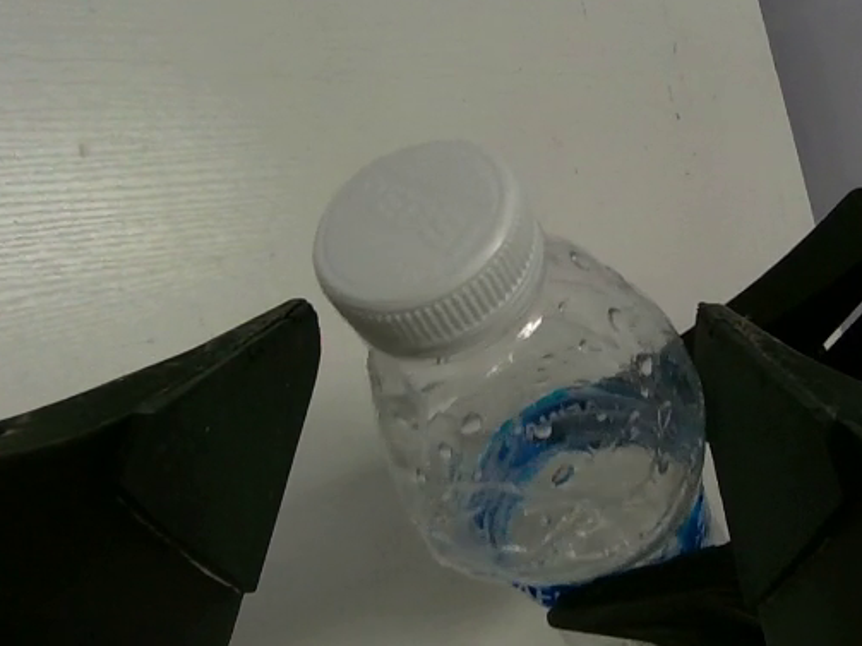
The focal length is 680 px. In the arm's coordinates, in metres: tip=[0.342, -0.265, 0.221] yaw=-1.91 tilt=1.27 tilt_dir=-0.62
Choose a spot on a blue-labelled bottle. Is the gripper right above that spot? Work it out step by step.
Blue-labelled bottle: pixel (506, 406)
Going straight down, the gripper lands at: (502, 316)
Error right in the image ≈ -0.003 m
Error up in the image ≈ -0.019 m
Image right, in the arm's axes = (cos(yaw), sin(yaw)) = (cos(-1.91), sin(-1.91)) = (-0.333, -0.943)
Image up, in the arm's axes = (-sin(yaw), cos(yaw)) = (0.943, -0.333)
Move = error right · image right + error up · image up = -0.003 · (-0.333, -0.943) + (-0.019) · (0.943, -0.333) = (-0.017, 0.009) m
Goal = tip + move = (0.342, -0.265) + (-0.017, 0.009) = (0.325, -0.256) m
Length of the move = √((-0.017)² + 0.009²) = 0.019 m
Lined up (within 0.02 m)? 0.019 < 0.02, so yes
